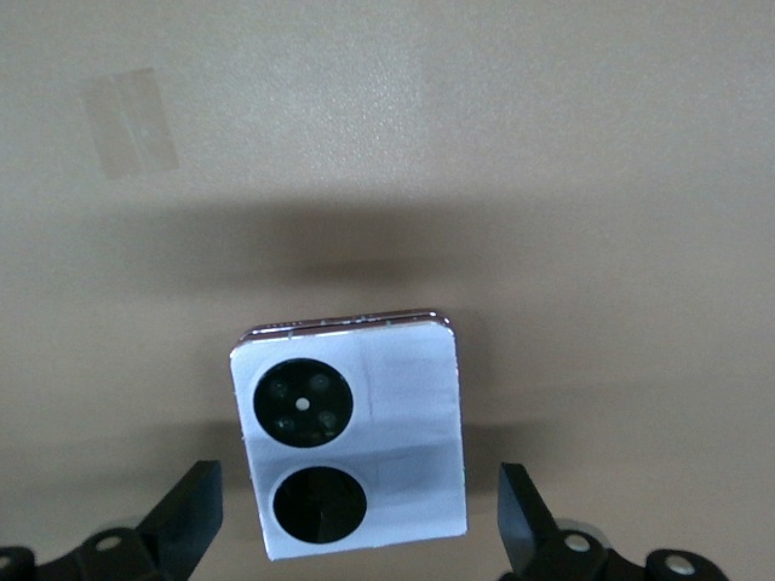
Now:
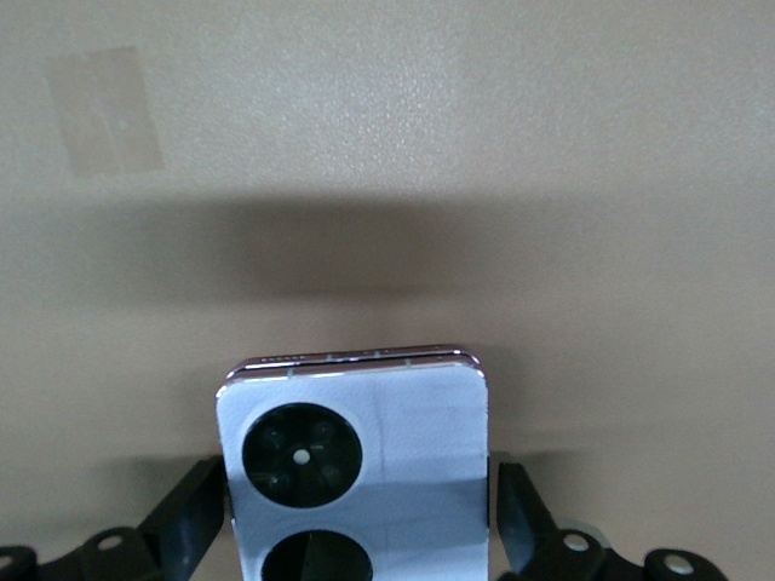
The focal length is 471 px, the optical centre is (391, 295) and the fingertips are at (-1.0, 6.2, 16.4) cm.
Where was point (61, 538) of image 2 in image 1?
[102, 492]
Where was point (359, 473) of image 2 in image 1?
[351, 417]
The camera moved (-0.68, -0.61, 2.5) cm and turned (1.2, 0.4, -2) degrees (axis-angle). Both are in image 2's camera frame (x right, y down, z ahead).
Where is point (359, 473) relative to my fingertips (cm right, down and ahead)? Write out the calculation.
Same point in image 1: (351, 417)
Lens distortion: small
Without the rotation = (351, 417) rotated by (-1.2, -0.4, 2) degrees = (343, 426)
Disparity in y = 426 - 473 = -47 px
Pixels from centre = 426 - 295 = 131 px
Depth = (focal length * move down - pixels from centre * move ahead) / disparity = (471 * (-0.61) - 131 * 2.5) / (-47) = (-287.31 - 327.5) / (-47) = -614.81 / (-47) = 13.1 cm
Right of the camera = (x - centre x) * depth / focal length = (359 - 391) * 13.1 / 471 = -0.9 cm
Down from the camera = (y - centre y) * depth / focal length = (473 - 295) * 13.1 / 471 = 5.0 cm
Offset = (right, down, depth) - fingertips = (-0.9, 5.0, 13.1) - (-1.0, 6.2, 16.4) = (0.1, -1.2, -3.3) cm
Is that point where the fingertips would close? maybe
